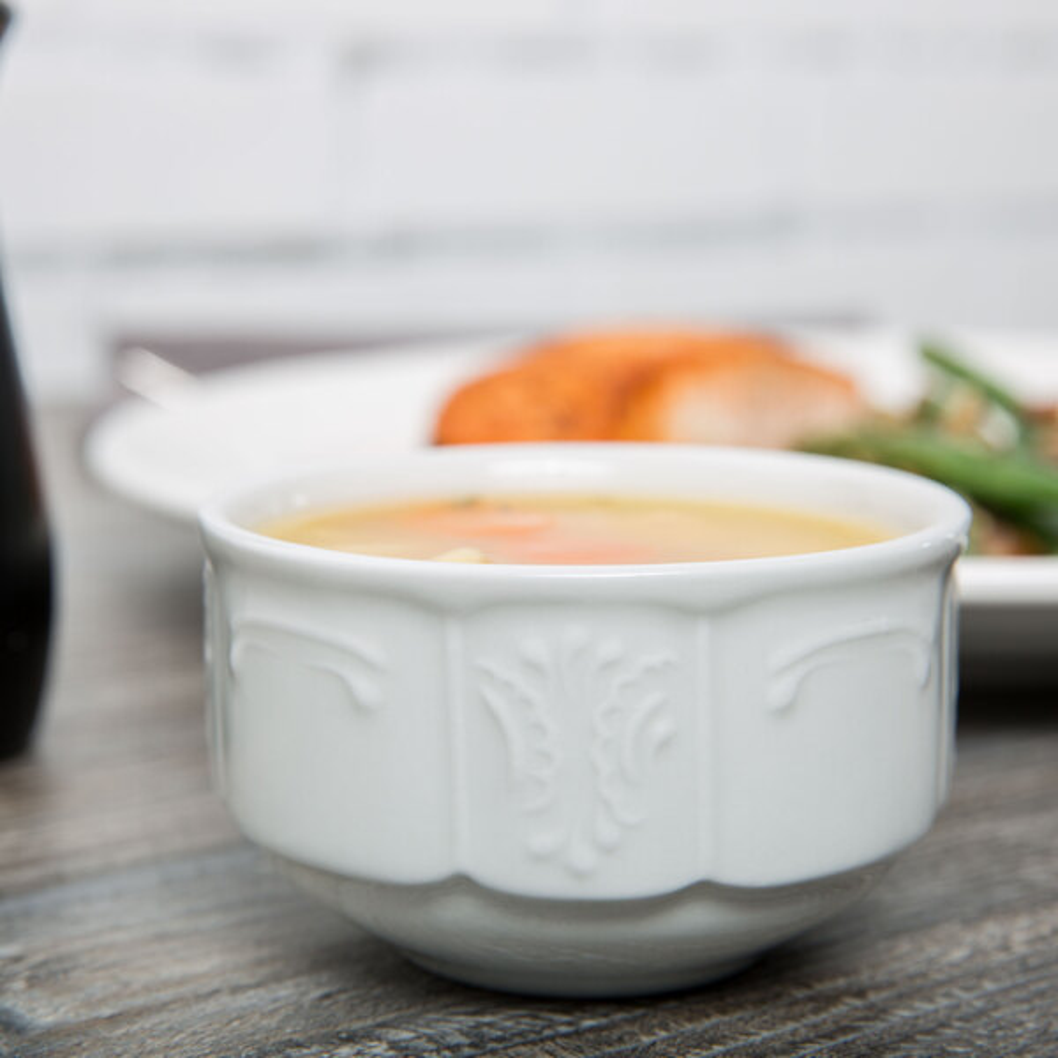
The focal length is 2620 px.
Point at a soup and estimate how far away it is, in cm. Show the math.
Pixel: (573, 531)
Endpoints: (261, 531), (886, 531)
Apparent size = 886 - 261 = 625 px
Real size ~ 8.5 cm
Distance from the camera = focal length * real size / apparent size = 2620 * 8.5 / 625 = 35.6 cm
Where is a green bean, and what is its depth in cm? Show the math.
Pixel: (958, 468)
Endpoints: (813, 443), (1057, 494)
Apparent size = sqrt((1057 - 813)**2 + (494 - 443)**2) = 249 px
Real size ~ 4.7 cm
Distance from the camera = focal length * real size / apparent size = 2620 * 4.7 / 249 = 49.5 cm
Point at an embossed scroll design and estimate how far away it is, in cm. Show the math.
Pixel: (579, 739)
Endpoints: (575, 626), (584, 873)
Apparent size = sqrt((584 - 575)**2 + (873 - 626)**2) = 247 px
Real size ~ 2.9 cm
Distance from the camera = focal length * real size / apparent size = 2620 * 2.9 / 247 = 30.8 cm
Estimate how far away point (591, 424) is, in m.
0.553
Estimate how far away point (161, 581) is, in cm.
53.9
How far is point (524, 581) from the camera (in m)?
0.307
